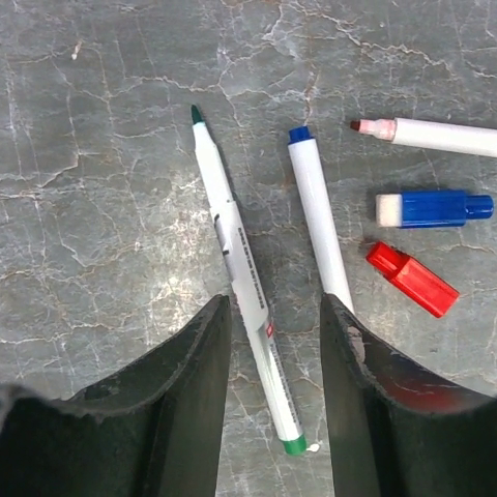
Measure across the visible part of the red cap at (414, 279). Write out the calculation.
Real span ≈ 3.4 cm
Edge pixels: (373, 248), (450, 307)
Apparent span = √((450 − 373)² + (307 − 248)²) = 97 px
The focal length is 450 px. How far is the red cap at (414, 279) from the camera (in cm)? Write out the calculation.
Distance = focal length × real span ÷ apparent span = 450 × 3.4 ÷ 97 = 15.8 cm
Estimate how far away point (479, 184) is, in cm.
16.5
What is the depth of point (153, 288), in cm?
17.0
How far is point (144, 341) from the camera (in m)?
0.173
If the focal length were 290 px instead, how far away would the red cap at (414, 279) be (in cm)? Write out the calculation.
Distance = focal length × real span ÷ apparent span = 290 × 3.4 ÷ 97 = 10.2 cm
